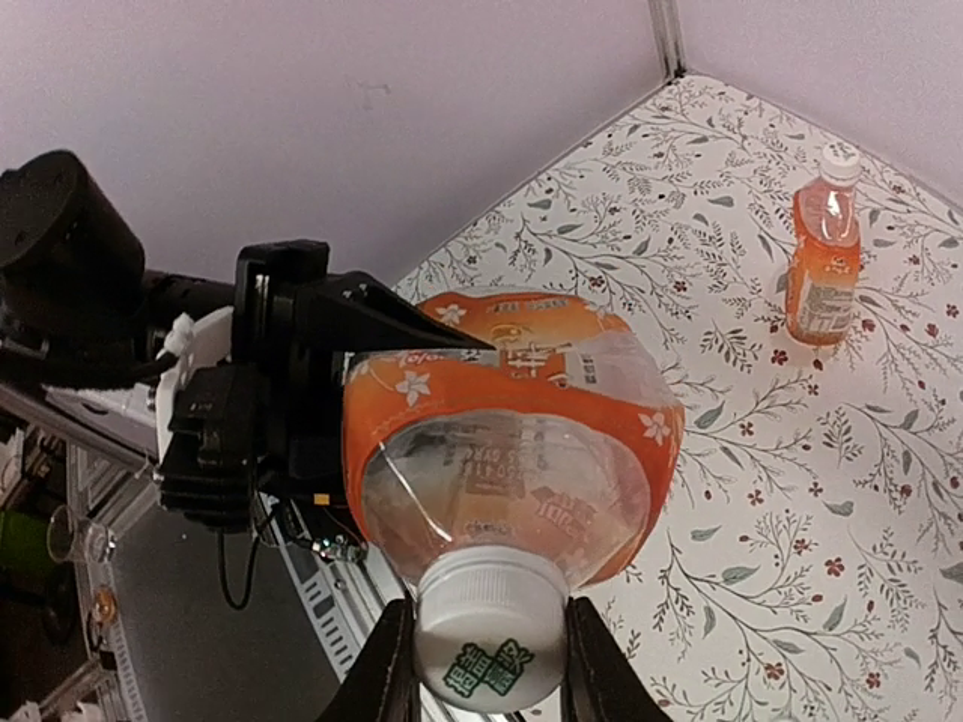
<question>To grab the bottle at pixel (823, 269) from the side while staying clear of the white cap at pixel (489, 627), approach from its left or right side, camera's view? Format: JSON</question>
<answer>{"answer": "right"}</answer>
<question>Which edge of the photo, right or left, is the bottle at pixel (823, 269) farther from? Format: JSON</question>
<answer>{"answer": "left"}</answer>
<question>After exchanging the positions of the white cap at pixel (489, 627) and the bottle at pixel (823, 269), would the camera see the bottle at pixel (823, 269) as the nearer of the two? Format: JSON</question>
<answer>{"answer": "yes"}</answer>
